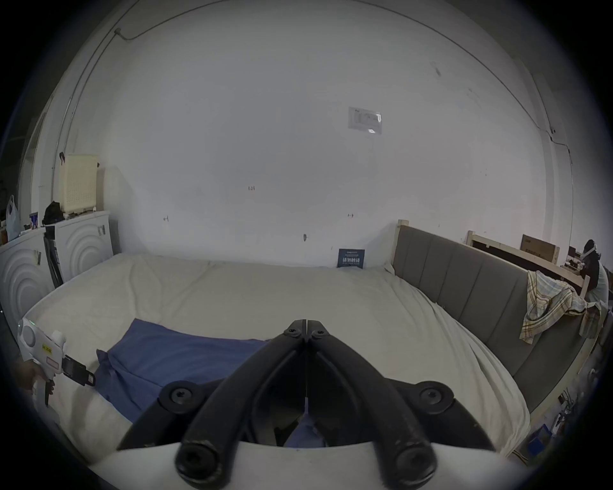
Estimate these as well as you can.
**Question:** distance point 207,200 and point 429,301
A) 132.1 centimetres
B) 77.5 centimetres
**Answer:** A

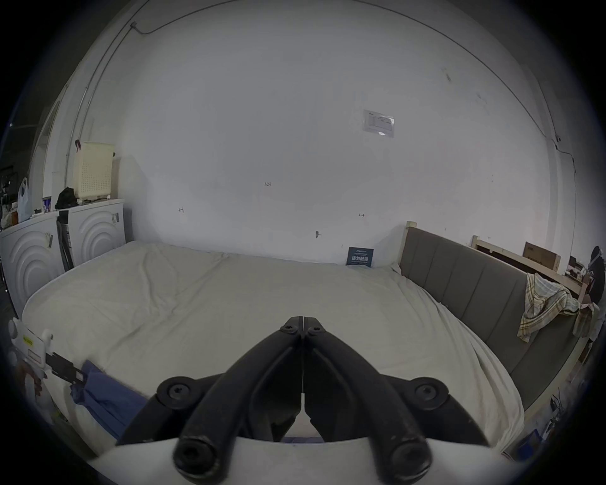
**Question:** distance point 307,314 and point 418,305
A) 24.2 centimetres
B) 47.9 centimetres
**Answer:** B

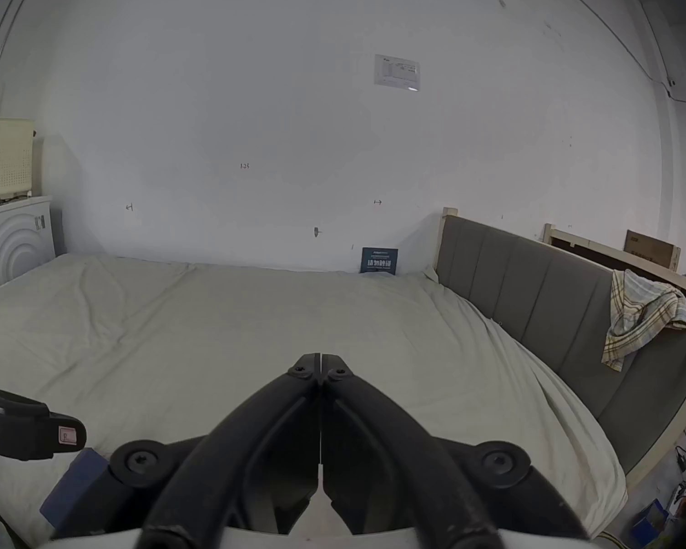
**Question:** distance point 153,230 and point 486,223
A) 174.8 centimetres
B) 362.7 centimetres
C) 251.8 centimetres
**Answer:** A

